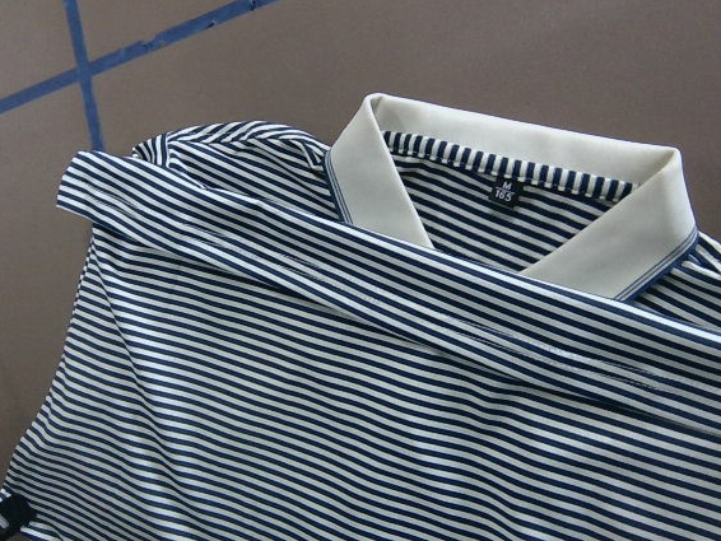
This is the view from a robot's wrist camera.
range to the spot at pixel (577, 312) - 286 mm
range to the spot at pixel (592, 307) - 284 mm
the spot at pixel (46, 190) camera range - 392 mm
sensor-to-spot at pixel (21, 233) distance - 398 mm
the spot at pixel (381, 493) distance from viewpoint - 317 mm
camera-to-spot at pixel (684, 270) distance - 284 mm
lens-to-spot at pixel (9, 387) distance - 399 mm
Euclidean distance the spot at pixel (577, 312) to the spot at pixel (9, 387) - 367 mm
